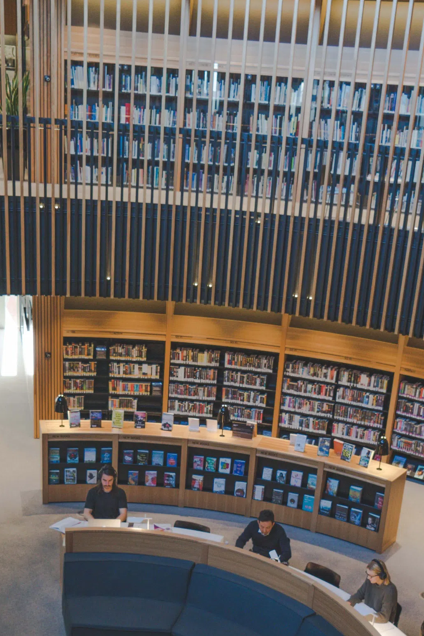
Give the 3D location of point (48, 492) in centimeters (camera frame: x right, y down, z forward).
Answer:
(-198, 211, 950)

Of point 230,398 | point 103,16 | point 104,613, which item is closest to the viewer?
point 104,613

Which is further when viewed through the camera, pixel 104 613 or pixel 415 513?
pixel 415 513

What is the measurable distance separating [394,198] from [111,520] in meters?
4.77

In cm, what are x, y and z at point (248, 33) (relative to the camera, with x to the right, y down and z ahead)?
(45, -335, 1016)

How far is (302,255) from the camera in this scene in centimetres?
975

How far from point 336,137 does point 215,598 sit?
5.49 meters

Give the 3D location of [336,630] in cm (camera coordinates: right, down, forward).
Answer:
(99, 249, 610)

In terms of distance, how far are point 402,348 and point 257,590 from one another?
4782mm

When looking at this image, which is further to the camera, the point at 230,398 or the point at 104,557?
the point at 230,398

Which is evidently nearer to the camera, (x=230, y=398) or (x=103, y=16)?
(x=103, y=16)

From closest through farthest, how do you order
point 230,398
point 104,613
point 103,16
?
point 104,613 → point 103,16 → point 230,398

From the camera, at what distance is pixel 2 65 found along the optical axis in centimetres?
905

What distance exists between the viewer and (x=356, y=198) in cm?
946

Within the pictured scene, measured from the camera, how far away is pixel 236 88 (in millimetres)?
9945

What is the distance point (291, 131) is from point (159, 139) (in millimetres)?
1565

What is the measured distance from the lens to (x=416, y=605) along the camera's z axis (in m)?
7.74

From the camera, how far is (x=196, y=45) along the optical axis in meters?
9.73

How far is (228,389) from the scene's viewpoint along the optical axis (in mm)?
11314

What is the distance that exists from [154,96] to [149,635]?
638 centimetres

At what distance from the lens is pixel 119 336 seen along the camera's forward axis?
11.1 metres

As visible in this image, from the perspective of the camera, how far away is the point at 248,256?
999cm

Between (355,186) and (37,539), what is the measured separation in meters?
5.37
